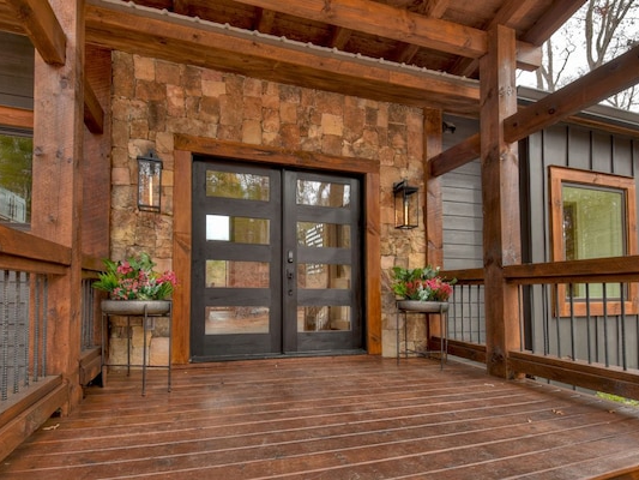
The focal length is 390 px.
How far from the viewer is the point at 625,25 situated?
6.97 metres

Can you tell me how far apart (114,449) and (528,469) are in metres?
1.76

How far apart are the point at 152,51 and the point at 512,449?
384cm

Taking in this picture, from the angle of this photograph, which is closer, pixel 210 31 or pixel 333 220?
pixel 210 31

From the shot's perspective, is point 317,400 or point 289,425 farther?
point 317,400

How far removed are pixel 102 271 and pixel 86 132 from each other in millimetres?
1239

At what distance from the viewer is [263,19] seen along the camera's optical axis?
3.33 metres

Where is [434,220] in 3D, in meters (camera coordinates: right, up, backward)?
(1.30, 0.22, -4.52)

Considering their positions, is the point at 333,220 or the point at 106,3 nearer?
the point at 106,3

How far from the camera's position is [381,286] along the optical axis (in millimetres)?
4246

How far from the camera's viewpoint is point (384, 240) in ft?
14.1

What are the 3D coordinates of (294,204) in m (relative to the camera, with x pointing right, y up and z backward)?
(-0.27, 0.37, -4.06)

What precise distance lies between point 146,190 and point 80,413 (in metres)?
1.80

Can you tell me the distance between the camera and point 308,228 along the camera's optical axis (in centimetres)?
414

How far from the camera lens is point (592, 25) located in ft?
23.6

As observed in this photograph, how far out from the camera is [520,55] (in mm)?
3758

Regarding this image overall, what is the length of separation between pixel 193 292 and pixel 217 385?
1053mm

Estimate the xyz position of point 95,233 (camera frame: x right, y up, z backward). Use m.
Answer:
(-1.88, 0.06, -3.19)

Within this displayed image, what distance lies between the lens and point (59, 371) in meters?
2.12

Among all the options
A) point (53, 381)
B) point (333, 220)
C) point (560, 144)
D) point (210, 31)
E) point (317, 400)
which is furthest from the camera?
point (560, 144)

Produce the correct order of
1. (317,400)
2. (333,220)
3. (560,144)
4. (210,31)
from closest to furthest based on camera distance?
(317,400) < (210,31) < (333,220) < (560,144)

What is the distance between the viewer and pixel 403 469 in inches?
62.6

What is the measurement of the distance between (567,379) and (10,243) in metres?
3.30
